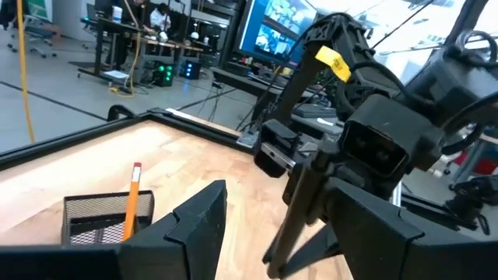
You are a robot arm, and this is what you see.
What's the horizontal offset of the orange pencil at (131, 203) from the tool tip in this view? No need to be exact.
Left: 5 inches
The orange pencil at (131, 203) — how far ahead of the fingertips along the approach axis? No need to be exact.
4 inches
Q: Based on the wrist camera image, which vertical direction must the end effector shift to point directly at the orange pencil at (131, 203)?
Down
